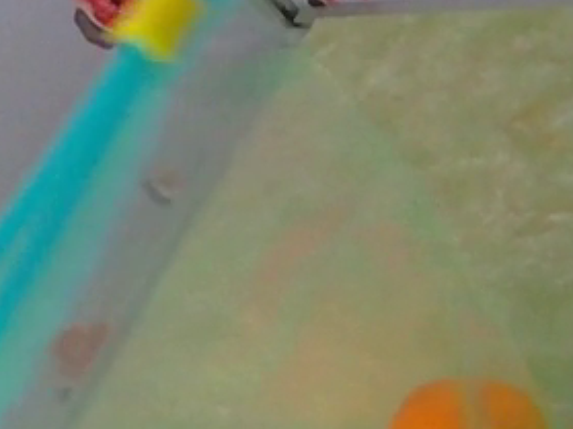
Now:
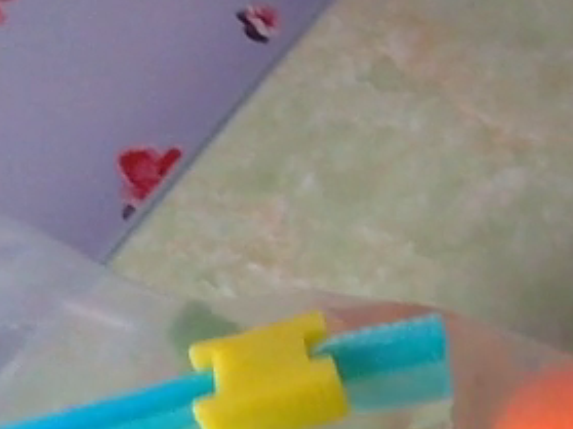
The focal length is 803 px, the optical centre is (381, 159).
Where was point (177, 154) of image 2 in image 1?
[107, 328]
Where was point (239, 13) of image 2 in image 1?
[143, 182]
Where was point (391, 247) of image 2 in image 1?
[350, 360]
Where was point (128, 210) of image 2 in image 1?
[66, 393]
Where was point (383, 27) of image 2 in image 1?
[288, 170]
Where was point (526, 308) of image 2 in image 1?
[486, 381]
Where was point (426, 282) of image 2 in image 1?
[391, 382]
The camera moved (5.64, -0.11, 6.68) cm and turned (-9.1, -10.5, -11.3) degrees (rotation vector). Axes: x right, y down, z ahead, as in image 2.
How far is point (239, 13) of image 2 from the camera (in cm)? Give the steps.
Same point in image 1: (143, 182)
Lens distortion: small
With the camera's turn undone = (143, 182) rotated by (9.1, 10.5, 11.3) degrees = (307, 24)
Disparity in x = 307 - 239 = 68 px
Pixels from centre = 307 - 381 = -74 px
Depth = (focal length * move right - pixels from centre * move ahead) / disparity = (803 * 5.64 - (-74) * 6.68) / 68 = (4528.92 - (-494.32)) / 68 = 5023.24 / 68 = 73.9 cm
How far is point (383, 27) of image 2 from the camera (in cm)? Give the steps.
Same point in image 1: (288, 170)
Lens distortion: small
With the camera's turn undone = (288, 170) rotated by (9.1, 10.5, 11.3) degrees = (447, 38)
Disparity in x = 447 - 383 = 64 px
Pixels from centre = 447 - 381 = 66 px
Depth = (focal length * move right - pixels from centre * move ahead) / disparity = (803 * 5.64 - 66 * 6.68) / 64 = (4528.92 - 440.88) / 64 = 4088.04 / 64 = 63.9 cm
